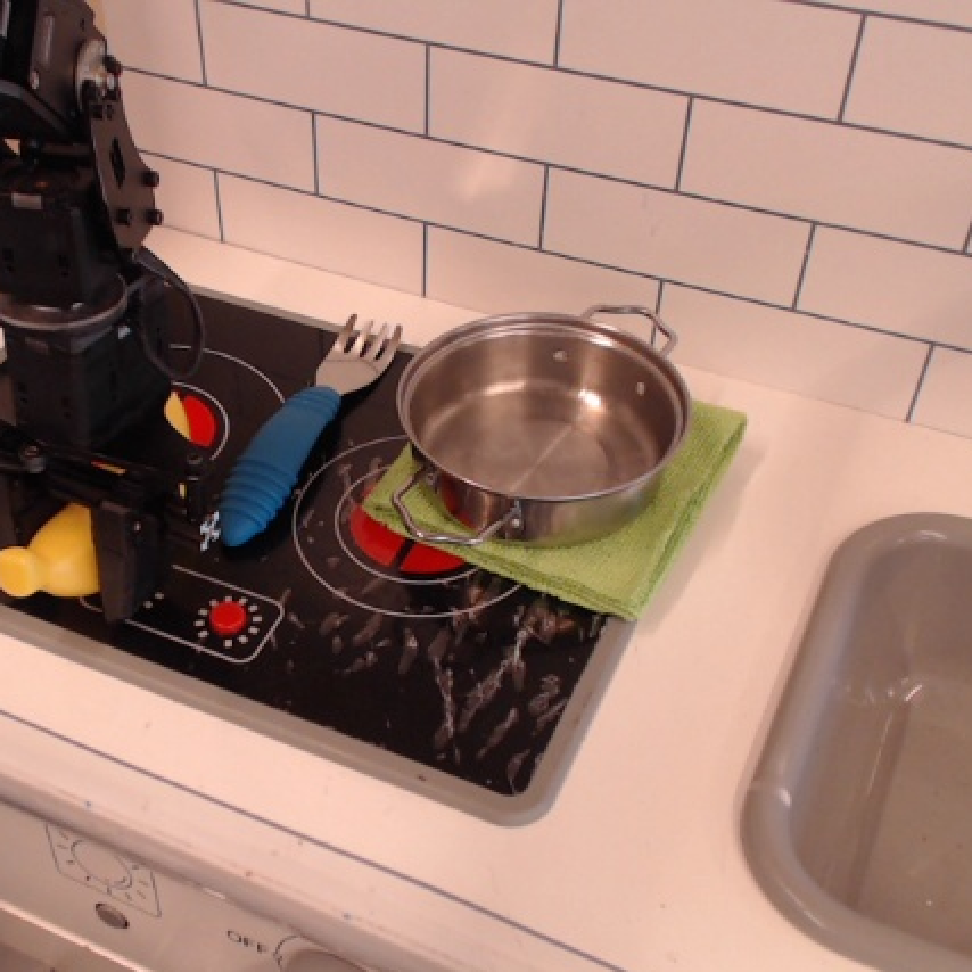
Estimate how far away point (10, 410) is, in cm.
43.3
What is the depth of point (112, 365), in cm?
41.5
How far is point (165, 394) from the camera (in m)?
0.445
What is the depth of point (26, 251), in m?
0.383
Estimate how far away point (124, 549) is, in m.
0.427
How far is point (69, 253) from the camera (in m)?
0.381
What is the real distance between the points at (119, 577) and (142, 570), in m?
0.019
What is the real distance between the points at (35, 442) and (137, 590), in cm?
6.3
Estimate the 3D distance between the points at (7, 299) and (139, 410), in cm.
6.0
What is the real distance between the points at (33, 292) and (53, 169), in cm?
3.5
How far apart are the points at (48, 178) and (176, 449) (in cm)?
8.7
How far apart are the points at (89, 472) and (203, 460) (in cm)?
4.6
